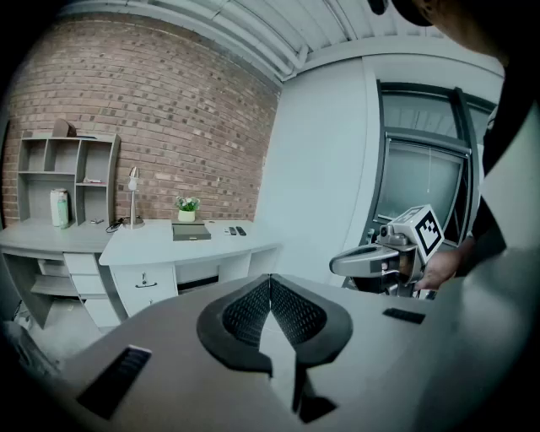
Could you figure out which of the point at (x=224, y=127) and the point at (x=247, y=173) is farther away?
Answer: The point at (x=247, y=173)
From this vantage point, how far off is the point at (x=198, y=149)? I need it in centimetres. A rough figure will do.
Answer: Approximately 94 cm
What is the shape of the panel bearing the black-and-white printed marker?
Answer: Roughly square
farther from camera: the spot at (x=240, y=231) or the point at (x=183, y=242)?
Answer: The spot at (x=240, y=231)
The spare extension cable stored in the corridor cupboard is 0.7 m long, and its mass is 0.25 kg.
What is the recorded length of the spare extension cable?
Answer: The spare extension cable is 0.7 m long.
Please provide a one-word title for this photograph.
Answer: Workspace
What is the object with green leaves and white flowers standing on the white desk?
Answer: It is a potted plant.
